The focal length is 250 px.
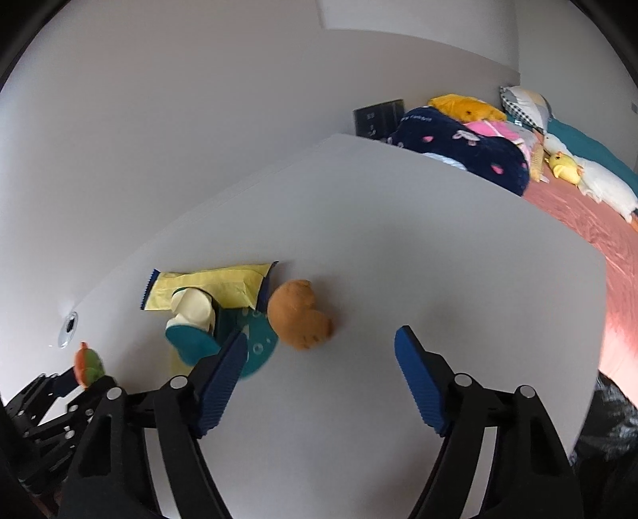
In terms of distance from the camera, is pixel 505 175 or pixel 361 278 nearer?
pixel 361 278

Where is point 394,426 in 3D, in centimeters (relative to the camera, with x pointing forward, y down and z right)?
(11.6, 9.1, 4.3)

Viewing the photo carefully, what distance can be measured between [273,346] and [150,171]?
28.0 centimetres

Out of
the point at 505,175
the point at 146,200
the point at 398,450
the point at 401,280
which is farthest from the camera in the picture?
the point at 505,175

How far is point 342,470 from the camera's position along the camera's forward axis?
103mm

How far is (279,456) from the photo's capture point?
0.113 m

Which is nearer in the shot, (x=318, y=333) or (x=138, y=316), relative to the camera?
(x=318, y=333)

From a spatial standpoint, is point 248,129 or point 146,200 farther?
point 248,129

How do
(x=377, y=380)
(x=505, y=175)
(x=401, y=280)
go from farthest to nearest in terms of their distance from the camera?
(x=505, y=175)
(x=401, y=280)
(x=377, y=380)

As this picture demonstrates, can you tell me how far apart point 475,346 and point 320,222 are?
179 millimetres

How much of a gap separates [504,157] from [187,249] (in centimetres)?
52.5

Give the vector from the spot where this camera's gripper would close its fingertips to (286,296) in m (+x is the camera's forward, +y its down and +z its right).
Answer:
(0.024, -0.020, -0.023)

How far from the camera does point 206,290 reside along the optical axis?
181mm

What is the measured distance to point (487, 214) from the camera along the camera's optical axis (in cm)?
21.4

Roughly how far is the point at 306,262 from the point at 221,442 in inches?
6.23

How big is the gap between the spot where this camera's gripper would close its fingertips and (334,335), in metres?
0.036

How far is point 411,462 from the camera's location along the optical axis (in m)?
0.099

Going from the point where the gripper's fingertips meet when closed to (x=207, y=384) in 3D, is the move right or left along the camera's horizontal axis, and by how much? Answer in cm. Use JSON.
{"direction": "left", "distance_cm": 4.0}

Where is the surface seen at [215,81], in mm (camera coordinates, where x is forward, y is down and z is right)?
(234, -252, -142)

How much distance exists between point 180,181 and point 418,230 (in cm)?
31.0

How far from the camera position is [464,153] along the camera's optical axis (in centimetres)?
33.9

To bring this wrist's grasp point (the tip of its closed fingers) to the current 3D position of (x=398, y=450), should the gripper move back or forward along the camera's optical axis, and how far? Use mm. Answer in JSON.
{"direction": "back", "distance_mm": 24}

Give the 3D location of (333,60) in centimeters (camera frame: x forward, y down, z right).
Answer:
(31.3, -36.8, 2.2)

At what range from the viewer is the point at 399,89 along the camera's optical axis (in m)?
0.443

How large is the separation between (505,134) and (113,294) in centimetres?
91.8

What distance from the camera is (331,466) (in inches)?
4.18

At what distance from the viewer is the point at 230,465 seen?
0.110m
